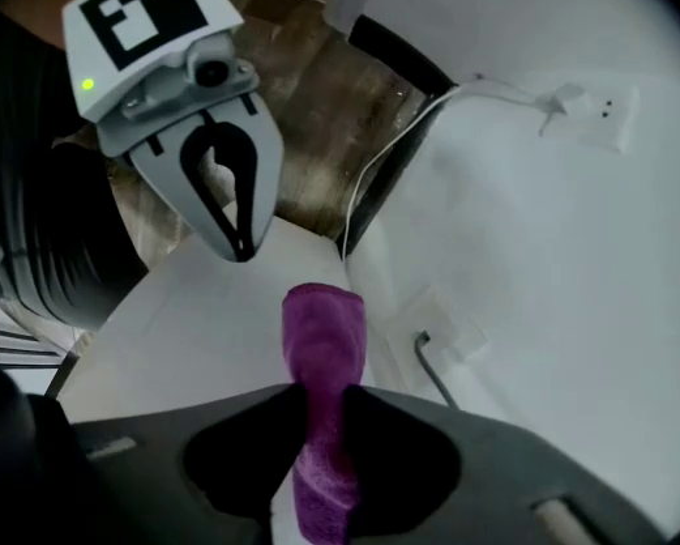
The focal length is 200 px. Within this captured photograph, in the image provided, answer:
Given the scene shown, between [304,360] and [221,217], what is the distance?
10.2 cm

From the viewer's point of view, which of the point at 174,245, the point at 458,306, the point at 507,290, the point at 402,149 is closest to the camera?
the point at 507,290

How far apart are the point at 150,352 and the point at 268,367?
0.102 metres

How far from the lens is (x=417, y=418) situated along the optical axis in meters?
0.053

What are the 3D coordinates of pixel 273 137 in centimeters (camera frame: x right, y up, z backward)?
(-4.4, 9.2, -11.6)

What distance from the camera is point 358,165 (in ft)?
1.428

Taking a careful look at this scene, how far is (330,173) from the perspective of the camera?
43.7 centimetres

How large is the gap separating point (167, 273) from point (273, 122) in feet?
0.614

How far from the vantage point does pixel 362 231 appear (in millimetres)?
425

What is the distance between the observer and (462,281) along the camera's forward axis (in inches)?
7.31

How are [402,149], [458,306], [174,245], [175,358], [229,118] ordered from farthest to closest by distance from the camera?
[174,245]
[402,149]
[458,306]
[175,358]
[229,118]

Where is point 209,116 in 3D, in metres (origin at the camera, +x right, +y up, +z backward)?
(-0.078, 0.097, -0.090)

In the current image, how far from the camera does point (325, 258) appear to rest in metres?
0.407

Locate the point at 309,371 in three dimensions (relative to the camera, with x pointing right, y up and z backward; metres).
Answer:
(-0.016, -0.054, -0.098)

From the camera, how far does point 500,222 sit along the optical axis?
167 millimetres

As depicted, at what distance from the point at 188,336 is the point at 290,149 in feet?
1.361

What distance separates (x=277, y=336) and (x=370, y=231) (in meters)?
0.288

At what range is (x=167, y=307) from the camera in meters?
0.147

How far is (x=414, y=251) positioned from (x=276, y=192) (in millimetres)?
204

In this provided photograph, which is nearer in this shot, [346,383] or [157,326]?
[346,383]

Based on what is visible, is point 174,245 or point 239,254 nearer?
point 239,254

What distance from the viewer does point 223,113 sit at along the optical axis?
9.3 cm

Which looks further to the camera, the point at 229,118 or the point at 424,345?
the point at 424,345
